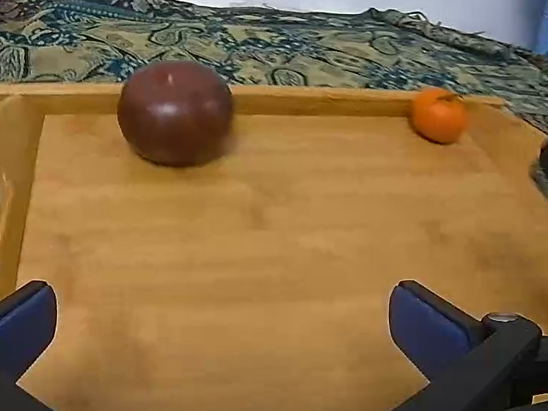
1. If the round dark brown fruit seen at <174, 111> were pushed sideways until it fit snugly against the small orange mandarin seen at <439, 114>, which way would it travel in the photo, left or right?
right
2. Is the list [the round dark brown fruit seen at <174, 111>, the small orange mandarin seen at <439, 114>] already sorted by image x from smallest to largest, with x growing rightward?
yes
